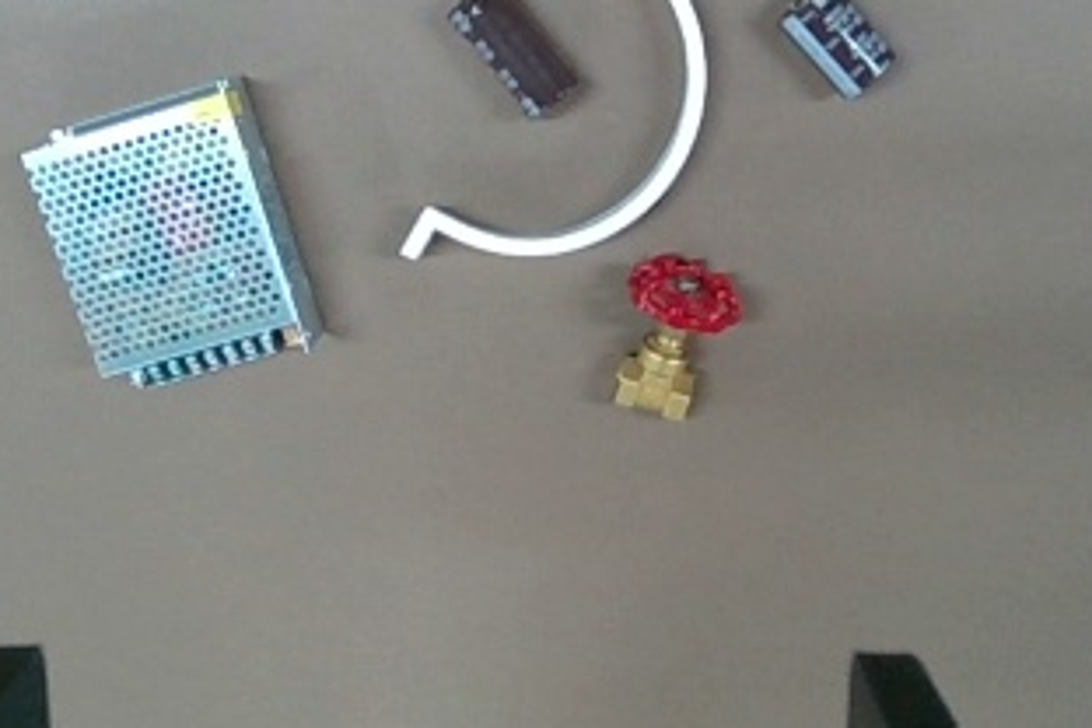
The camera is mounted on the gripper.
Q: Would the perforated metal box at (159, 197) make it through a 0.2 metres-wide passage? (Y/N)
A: Y
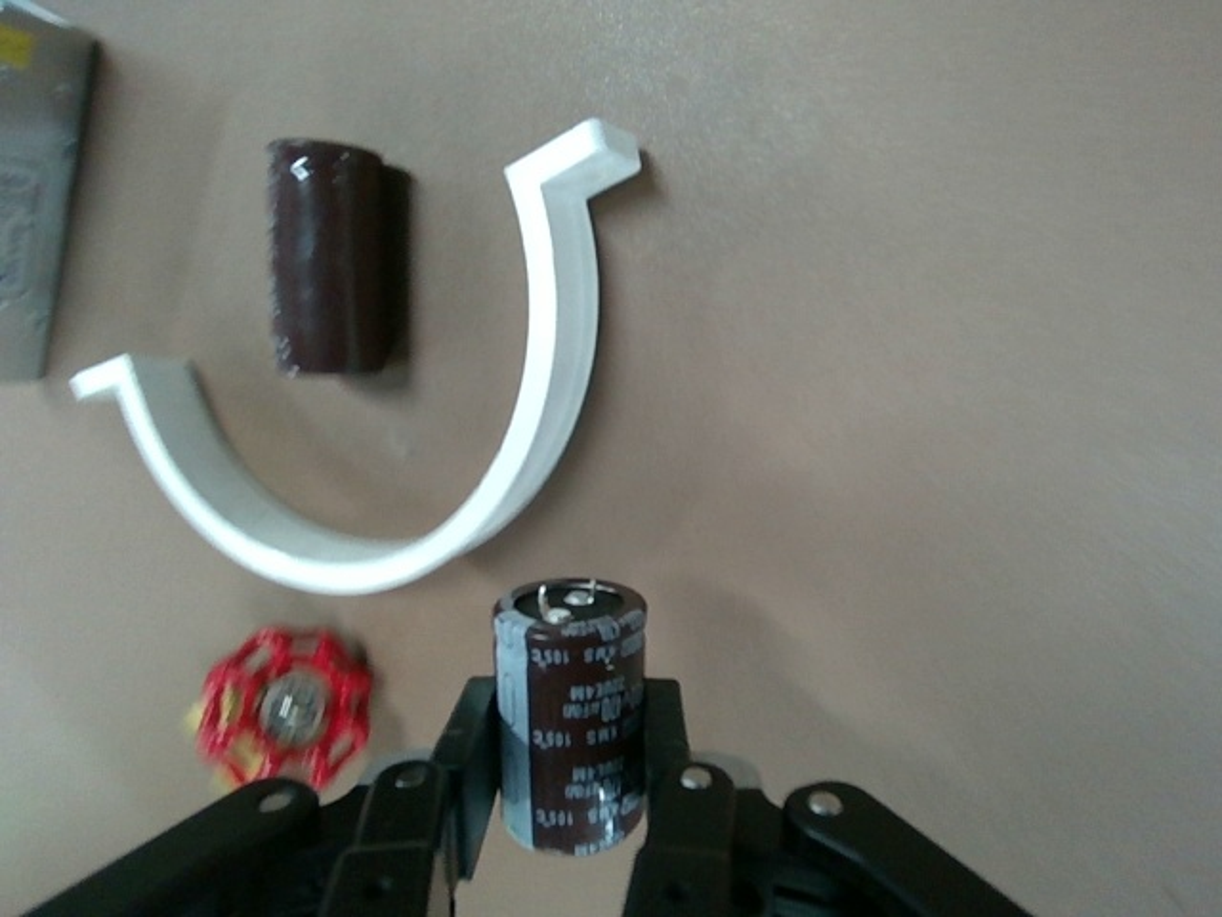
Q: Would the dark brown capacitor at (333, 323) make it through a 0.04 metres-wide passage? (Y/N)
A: Y
